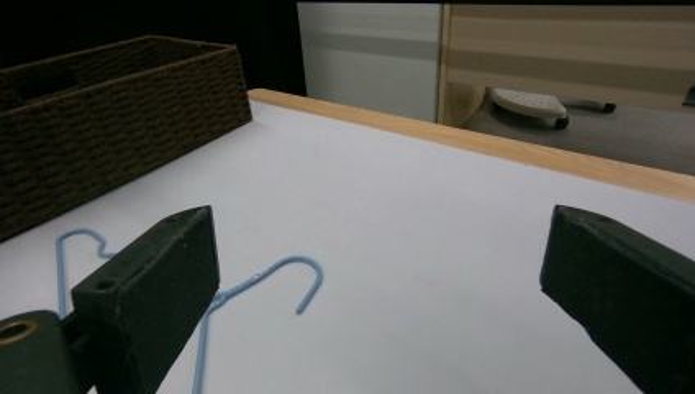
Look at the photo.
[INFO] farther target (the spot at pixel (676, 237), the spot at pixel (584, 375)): the spot at pixel (676, 237)
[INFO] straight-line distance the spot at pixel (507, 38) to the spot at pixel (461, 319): 1320 mm
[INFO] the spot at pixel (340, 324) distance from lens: 263 mm
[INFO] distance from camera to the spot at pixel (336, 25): 1622 mm
